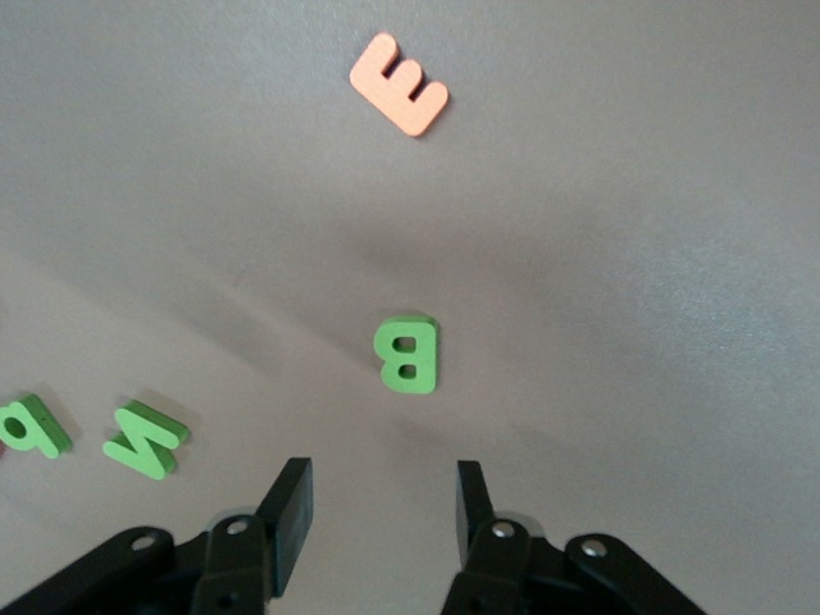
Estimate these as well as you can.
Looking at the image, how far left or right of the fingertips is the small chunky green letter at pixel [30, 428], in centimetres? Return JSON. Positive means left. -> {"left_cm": 17.1}
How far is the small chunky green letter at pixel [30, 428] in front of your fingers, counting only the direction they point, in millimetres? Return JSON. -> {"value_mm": 68}
